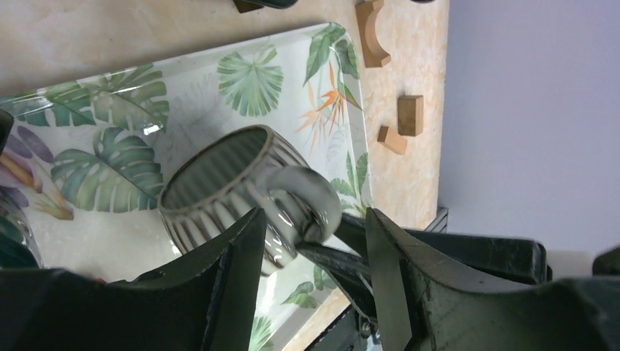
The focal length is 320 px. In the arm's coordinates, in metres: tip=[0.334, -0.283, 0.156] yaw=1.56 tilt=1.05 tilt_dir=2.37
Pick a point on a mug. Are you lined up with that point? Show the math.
Mug: pixel (248, 172)
Going straight down, the gripper lands at: (271, 205)
Error right in the image ≈ -0.003 m
Error up in the image ≈ 0.016 m
Image right, in the arm's axes = (cos(yaw), sin(yaw)) = (cos(1.56), sin(1.56)) = (0.011, 1.000)
Image up, in the arm's axes = (-sin(yaw), cos(yaw)) = (-1.000, 0.011)
Move = error right × image right + error up × image up = -0.003 × (0.011, 1.000) + 0.016 × (-1.000, 0.011) = (-0.016, -0.003) m
Target = tip + move = (0.334, -0.283) + (-0.016, -0.003) = (0.318, -0.286) m
Distance to move = √((-0.016)² + (-0.003)²) = 0.016 m
Lined up (within 0.02 m)? 0.016 < 0.02, so yes
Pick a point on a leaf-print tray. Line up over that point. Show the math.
Leaf-print tray: pixel (110, 128)
Going straight down, the gripper lands at: (271, 205)
Error right in the image ≈ -0.039 m
Error up in the image ≈ 0.039 m
Image right, in the arm's axes = (cos(yaw), sin(yaw)) = (cos(1.56), sin(1.56)) = (0.011, 1.000)
Image up, in the arm's axes = (-sin(yaw), cos(yaw)) = (-1.000, 0.011)
Move = error right × image right + error up × image up = -0.039 × (0.011, 1.000) + 0.039 × (-1.000, 0.011) = (-0.039, -0.039) m
Target = tip + move = (0.334, -0.283) + (-0.039, -0.039) = (0.295, -0.322) m
Distance to move = √((-0.039)² + (-0.039)²) = 0.055 m
Already lined up (within 0.02 m)? 0.055 ≥ 0.02, so no
